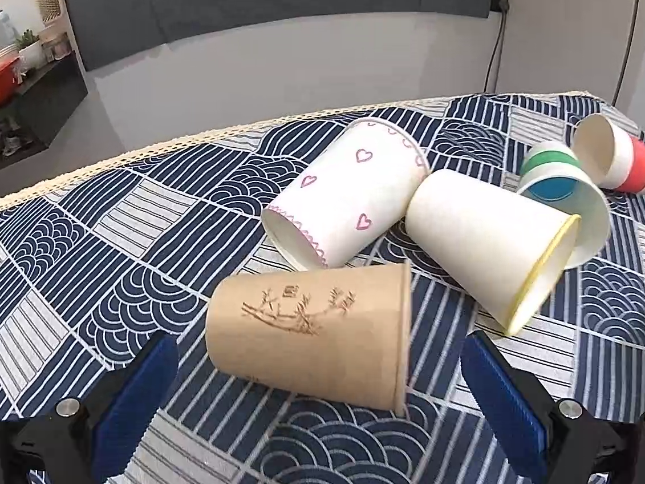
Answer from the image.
How wide is the brown cup, so I know how far to open the claw? In cm, please. Number only.
5.3
Which object has the greater depth, the bench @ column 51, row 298 or the brown cup?
bench
